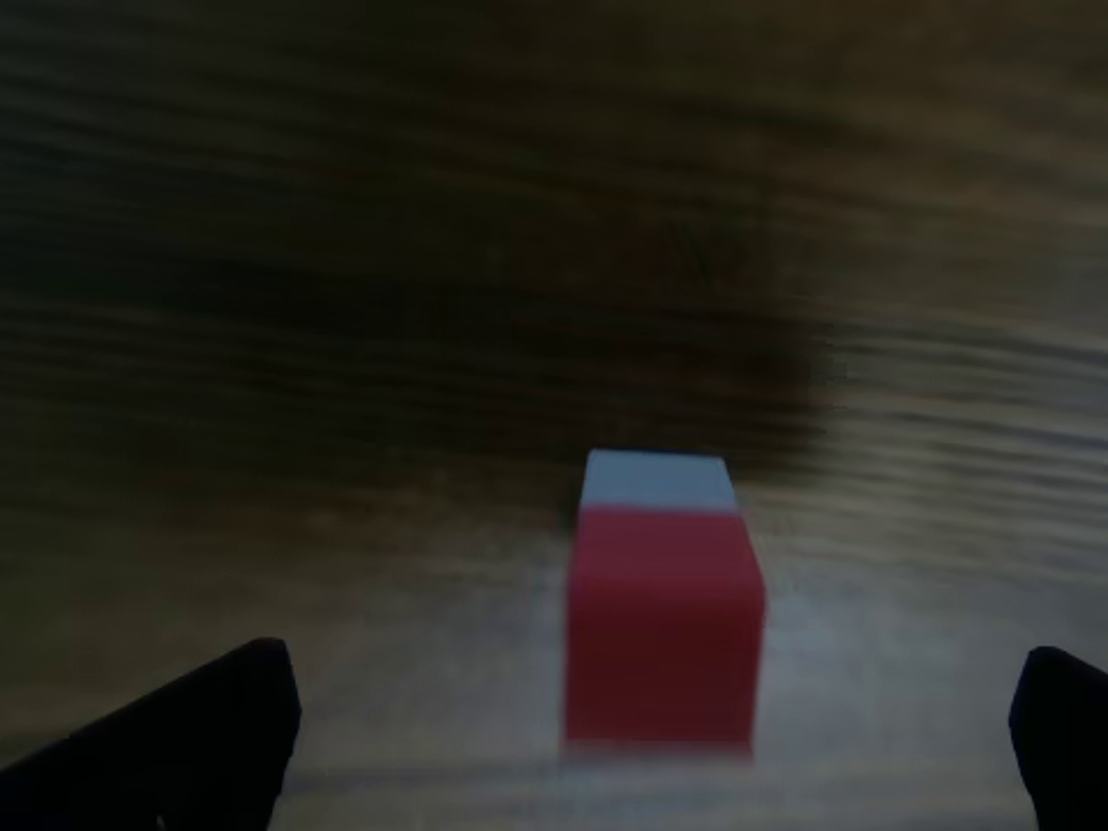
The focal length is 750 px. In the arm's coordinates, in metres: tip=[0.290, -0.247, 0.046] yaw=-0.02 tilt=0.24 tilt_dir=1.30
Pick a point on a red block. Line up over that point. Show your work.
Red block: pixel (668, 599)
Where the gripper would land: (636, 533)
Offset right in the picture ≈ 0.002 m
Offset up in the picture ≈ 0.014 m (as if seen from straight overhead; perspective puts the point's pixel below the landing spot)
Picture right, in the arm's axes = (cos(yaw), sin(yaw)) = (cos(-0.02), sin(-0.02)) = (1.000, -0.020)
Picture up, in the arm's axes = (-sin(yaw), cos(yaw)) = (0.020, 1.000)
Move = offset right · picture right + offset up · picture up = 0.002 · (1.000, -0.020) + 0.014 · (0.020, 1.000) = (0.002, 0.014) m
Goal = tip + move = (0.290, -0.247) + (0.002, 0.014) = (0.292, -0.233) m
Length of the move = √(0.002² + 0.014²) = 0.014 m
Lined up to begin with (within 0.02 m)? 0.014 < 0.02, so yes
